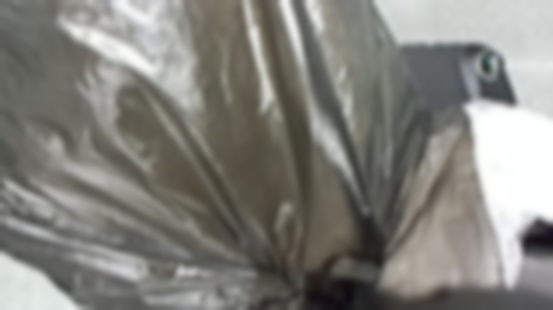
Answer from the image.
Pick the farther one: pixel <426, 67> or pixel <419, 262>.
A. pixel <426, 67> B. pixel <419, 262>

A

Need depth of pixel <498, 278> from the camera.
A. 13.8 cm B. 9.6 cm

A

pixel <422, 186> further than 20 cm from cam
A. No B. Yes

A

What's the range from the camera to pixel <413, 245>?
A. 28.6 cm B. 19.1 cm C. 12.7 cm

C

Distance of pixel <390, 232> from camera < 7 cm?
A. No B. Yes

A

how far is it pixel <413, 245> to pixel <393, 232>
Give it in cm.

1.0 cm.

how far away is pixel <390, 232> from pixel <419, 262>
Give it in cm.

1.7 cm.

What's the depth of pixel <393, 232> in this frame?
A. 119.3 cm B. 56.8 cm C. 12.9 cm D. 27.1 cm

C

